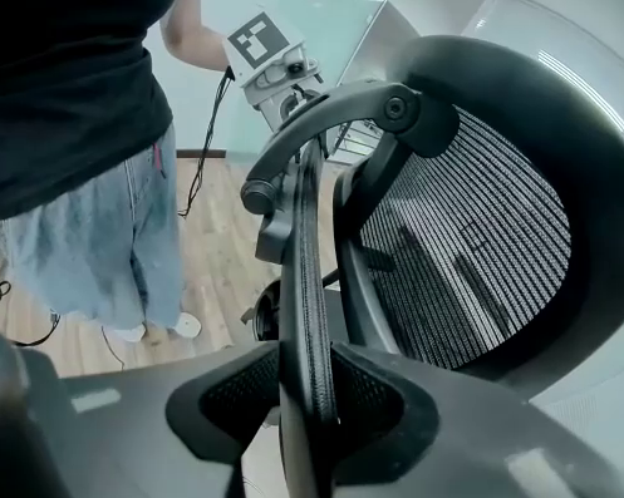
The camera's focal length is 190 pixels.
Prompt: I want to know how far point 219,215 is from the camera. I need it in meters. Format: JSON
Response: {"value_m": 1.310}

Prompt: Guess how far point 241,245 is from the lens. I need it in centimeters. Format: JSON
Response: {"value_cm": 124.5}

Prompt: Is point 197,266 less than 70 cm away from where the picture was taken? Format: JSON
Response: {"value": false}

